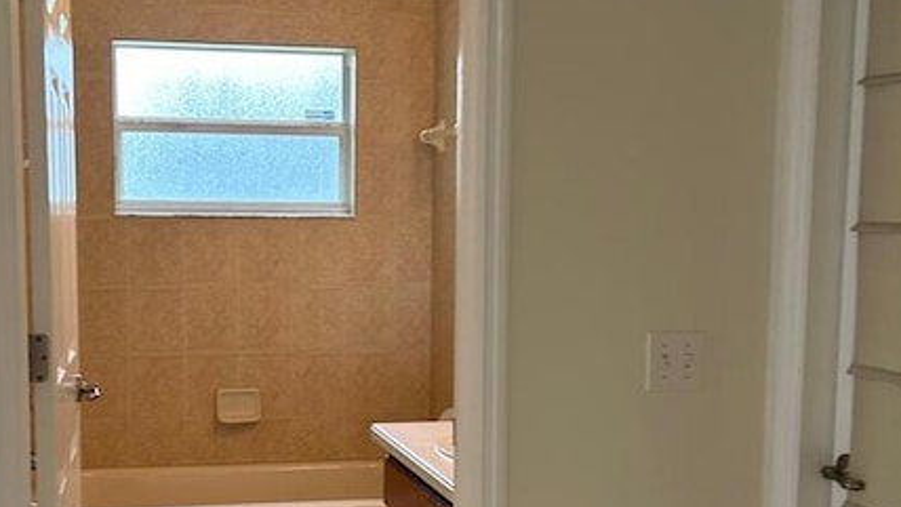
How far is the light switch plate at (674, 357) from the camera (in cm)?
252.3
